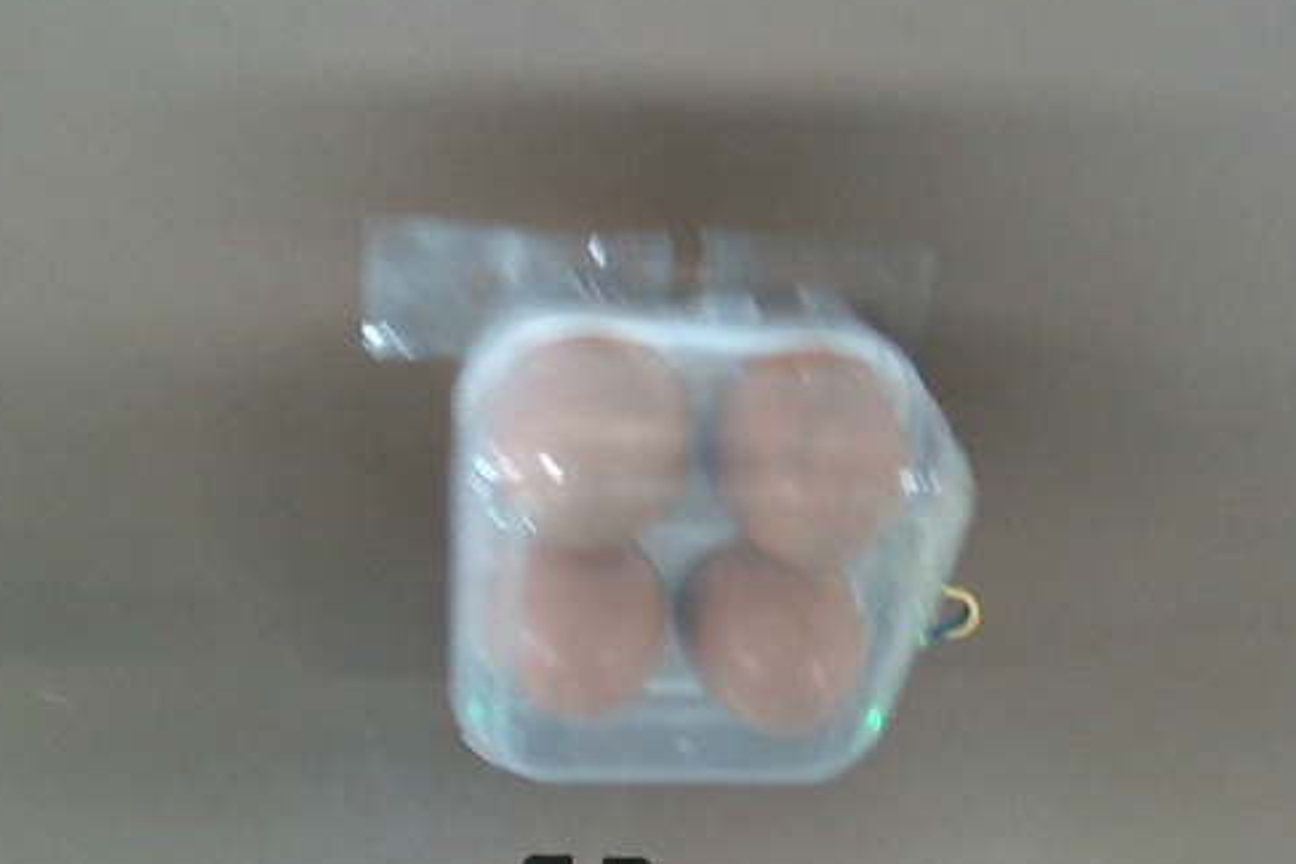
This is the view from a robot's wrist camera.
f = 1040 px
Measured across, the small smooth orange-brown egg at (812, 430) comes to 4.1 cm.
